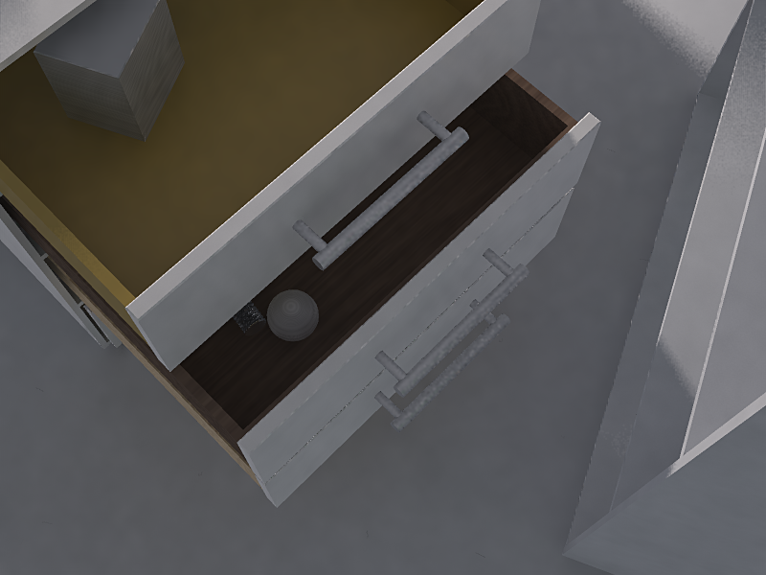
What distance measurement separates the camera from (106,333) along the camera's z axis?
97.5cm

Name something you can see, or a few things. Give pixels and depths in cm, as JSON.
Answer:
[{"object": "box", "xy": [114, 64], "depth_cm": 65.6}]

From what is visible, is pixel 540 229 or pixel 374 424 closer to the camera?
pixel 540 229

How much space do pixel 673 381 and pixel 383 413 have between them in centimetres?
30.7

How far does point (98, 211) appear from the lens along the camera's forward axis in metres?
0.708

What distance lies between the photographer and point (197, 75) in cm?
75.1

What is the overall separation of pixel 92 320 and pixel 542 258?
470 mm

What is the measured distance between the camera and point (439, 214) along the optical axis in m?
0.830

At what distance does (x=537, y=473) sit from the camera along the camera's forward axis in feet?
3.209

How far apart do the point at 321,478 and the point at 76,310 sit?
0.280 meters

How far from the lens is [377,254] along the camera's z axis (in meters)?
0.816

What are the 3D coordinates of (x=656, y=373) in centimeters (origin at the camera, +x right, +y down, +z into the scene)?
(21.9, 6.9, 80.7)

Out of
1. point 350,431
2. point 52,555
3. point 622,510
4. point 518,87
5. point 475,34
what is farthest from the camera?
point 52,555

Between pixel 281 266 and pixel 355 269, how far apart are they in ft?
0.438

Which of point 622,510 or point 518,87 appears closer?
point 622,510

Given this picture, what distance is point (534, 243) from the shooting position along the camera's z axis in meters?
0.893

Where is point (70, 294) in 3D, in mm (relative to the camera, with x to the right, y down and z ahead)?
(-286, 7, 921)

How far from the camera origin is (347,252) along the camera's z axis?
2.679 ft
